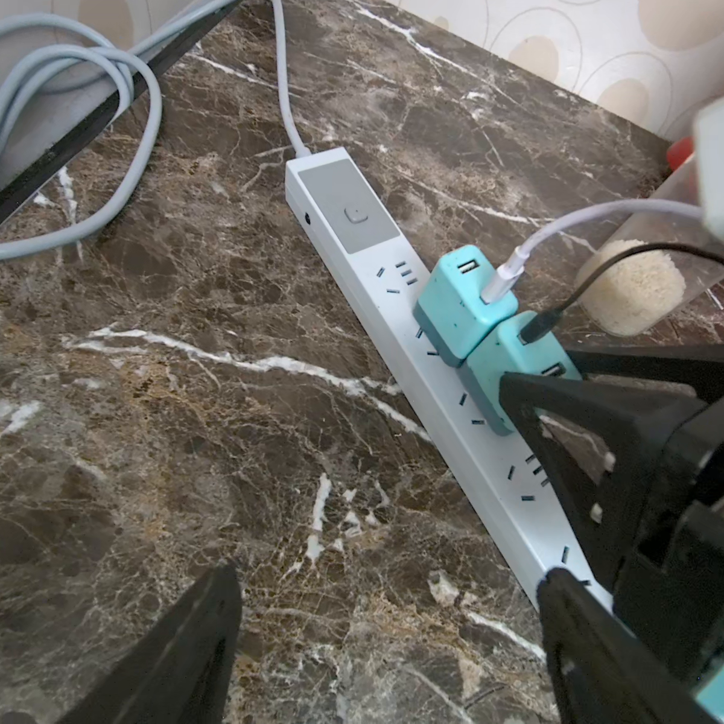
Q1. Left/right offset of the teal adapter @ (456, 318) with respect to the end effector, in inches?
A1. right 1.4

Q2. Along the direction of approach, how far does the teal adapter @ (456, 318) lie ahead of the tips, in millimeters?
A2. 120

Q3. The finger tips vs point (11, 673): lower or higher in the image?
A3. higher

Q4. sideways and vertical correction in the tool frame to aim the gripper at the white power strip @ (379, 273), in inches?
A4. left 0.1 and up 1.0

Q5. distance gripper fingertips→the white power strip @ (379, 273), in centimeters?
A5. 17.2

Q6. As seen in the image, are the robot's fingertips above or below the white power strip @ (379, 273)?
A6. below

